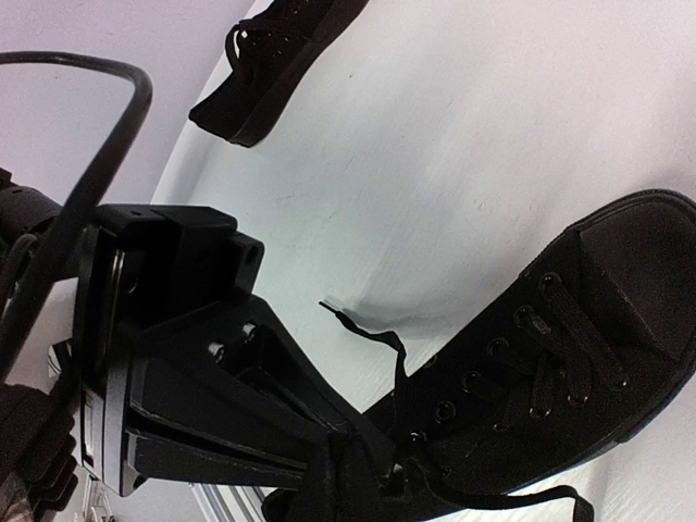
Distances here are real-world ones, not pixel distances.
point-to-point distance point <47, 148>–point <573, 282>	67.1 cm
point <509, 56> distance from lens	19.8 cm
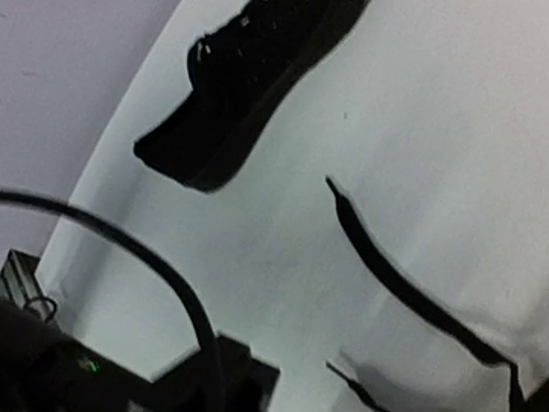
point-to-point distance point <212, 248>–point <279, 75>	14.5 cm
point <490, 392> distance from lens	24.0 cm
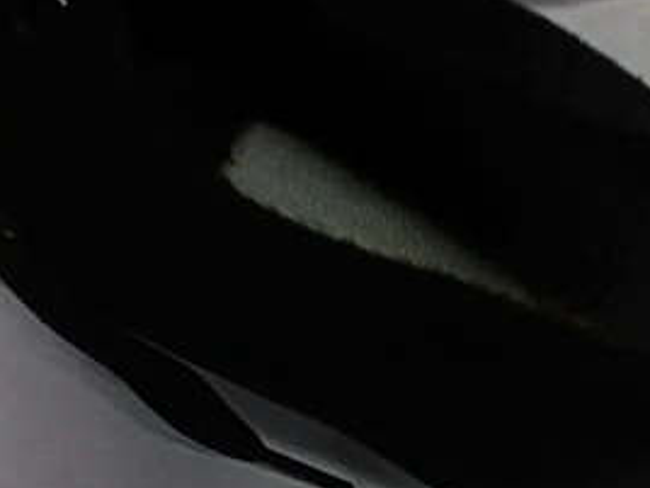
point-to-point distance point <238, 394>–point <112, 268>	4.6 cm
point <639, 18> distance from lens	14.2 cm
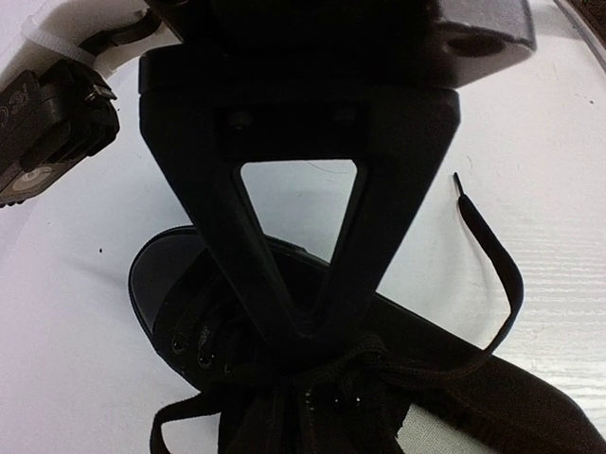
point-to-point distance point <24, 176>–point <522, 146>	25.6 cm
point <522, 146> distance from lens	17.4 cm
